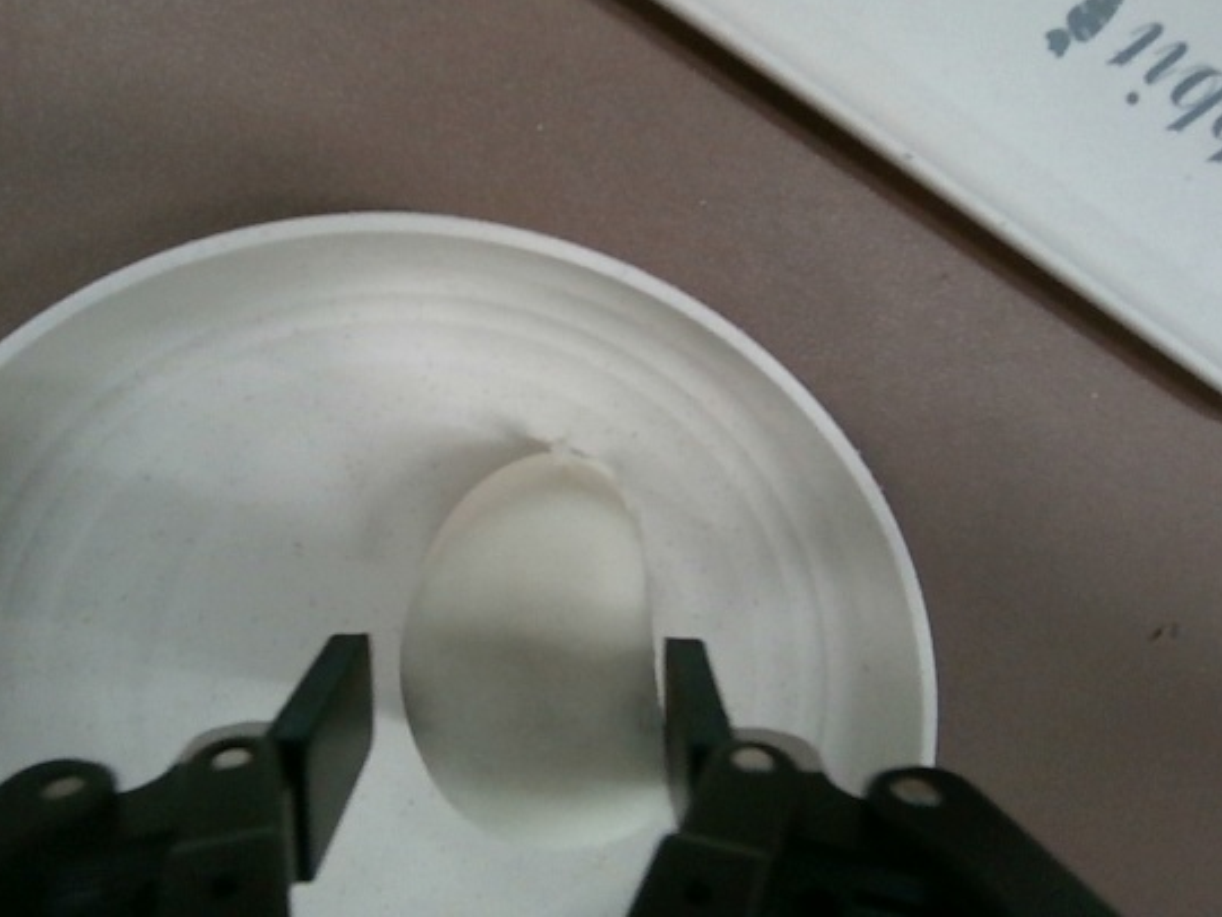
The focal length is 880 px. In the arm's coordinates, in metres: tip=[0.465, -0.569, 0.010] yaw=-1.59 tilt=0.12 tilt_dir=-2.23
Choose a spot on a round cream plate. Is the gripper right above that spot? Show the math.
Round cream plate: at (111, 488)
Going straight down, the gripper lands at: (514, 715)
Error right in the picture ~ -0.070 m
Error up in the picture ~ 0.047 m
Picture right, in the arm's axes = (cos(yaw), sin(yaw)) = (cos(-1.59), sin(-1.59)) = (-0.019, -1.000)
Picture up, in the arm's axes = (-sin(yaw), cos(yaw)) = (1.000, -0.019)
Move = error right * picture right + error up * picture up = -0.070 * (-0.019, -1.000) + 0.047 * (1.000, -0.019) = (0.048, 0.069) m
Goal = tip + move = (0.465, -0.569) + (0.048, 0.069) = (0.513, -0.500) m
Distance to move = sqrt(0.048**2 + 0.069**2) = 0.084 m
Lined up (within 0.02 m)? 0.084 >= 0.02, so no
